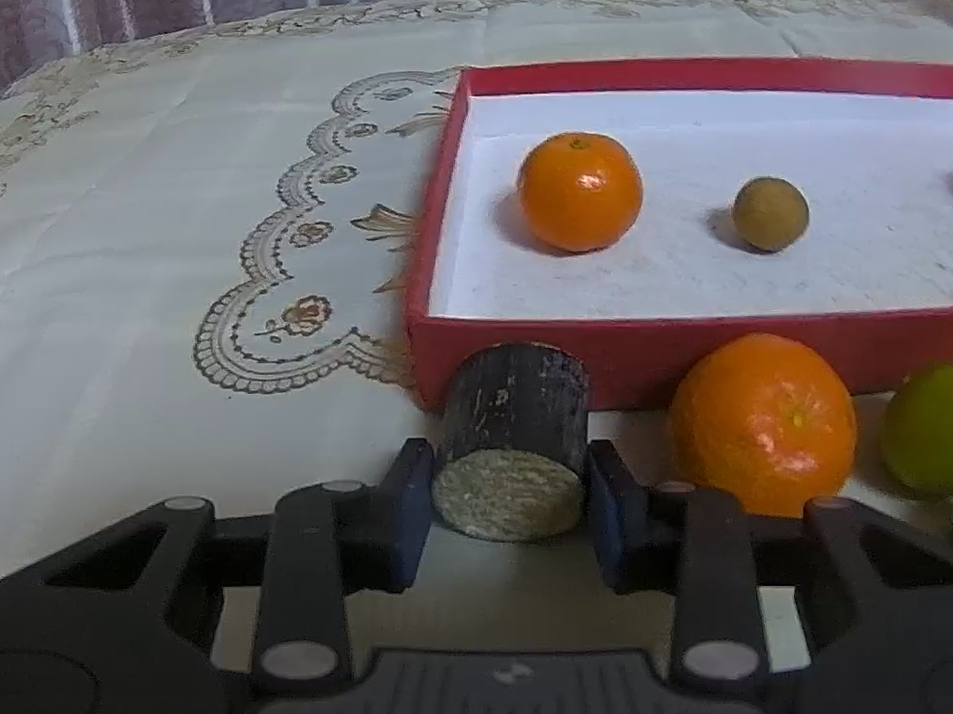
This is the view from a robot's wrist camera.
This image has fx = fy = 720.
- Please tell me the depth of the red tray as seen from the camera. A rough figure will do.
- 32 cm.
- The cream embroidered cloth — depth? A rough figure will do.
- 25 cm.
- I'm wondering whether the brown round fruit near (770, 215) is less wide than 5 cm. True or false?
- True.
